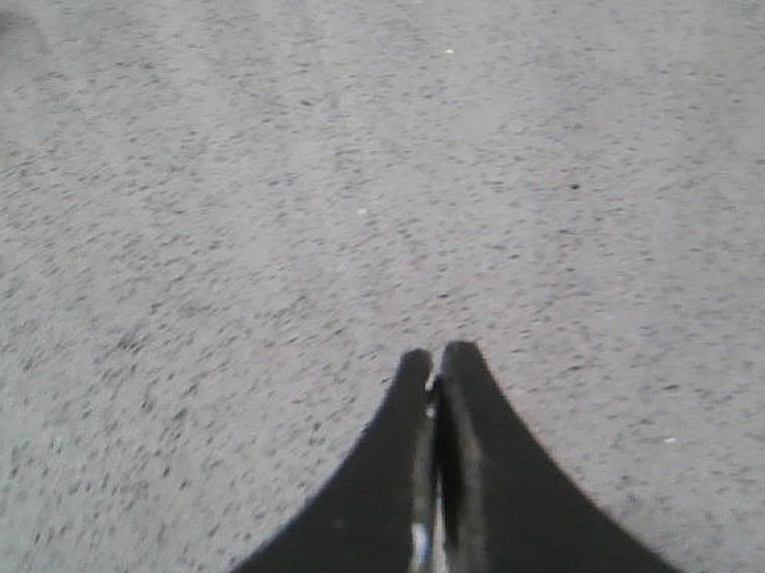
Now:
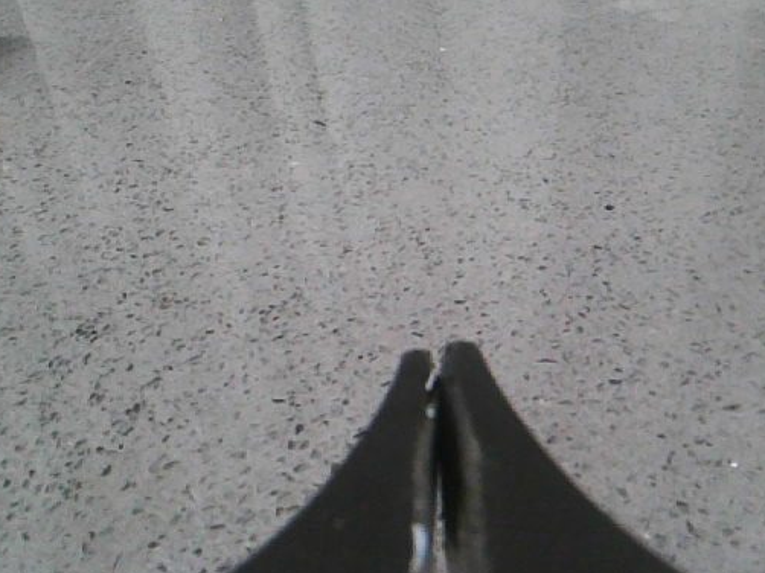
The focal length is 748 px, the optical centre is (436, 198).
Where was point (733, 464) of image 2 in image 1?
[670, 439]
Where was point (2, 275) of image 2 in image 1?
[46, 290]
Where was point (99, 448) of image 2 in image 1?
[157, 453]
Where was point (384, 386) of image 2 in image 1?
[383, 383]
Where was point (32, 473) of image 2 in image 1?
[107, 477]
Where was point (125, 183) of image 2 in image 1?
[136, 185]
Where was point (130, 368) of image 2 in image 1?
[170, 377]
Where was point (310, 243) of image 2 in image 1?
[309, 241]
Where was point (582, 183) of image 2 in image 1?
[551, 160]
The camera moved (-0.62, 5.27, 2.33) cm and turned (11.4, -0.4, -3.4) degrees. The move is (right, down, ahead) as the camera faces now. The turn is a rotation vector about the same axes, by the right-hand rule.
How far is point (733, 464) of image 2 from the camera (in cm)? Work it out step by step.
In image 1: (670, 439)
Lens distortion: small
With the camera's turn undone = (670, 439) rotated by (-11.4, 0.4, 3.4) degrees = (677, 633)
Disparity in y = 633 - 464 = 169 px
Pixels from centre = 633 - 198 = 435 px
Depth = (focal length × move down - pixels from centre × move ahead) / disparity = (748 × 5.27 - 435 × 2.33) / 169 = (3941.96 - 1013.55) / 169 = 2928.41 / 169 = 17.3 cm
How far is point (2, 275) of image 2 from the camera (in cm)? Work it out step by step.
In image 1: (46, 290)
Lens distortion: small
With the camera's turn undone = (46, 290) rotated by (-11.4, 0.4, 3.4) degrees = (27, 422)
Disparity in y = 422 - 275 = 147 px
Pixels from centre = 422 - 198 = 224 px
Depth = (focal length × move down - pixels from centre × move ahead) / disparity = (748 × 5.27 - 224 × 2.33) / 147 = (3941.96 - 521.92) / 147 = 3420.04 / 147 = 23.3 cm
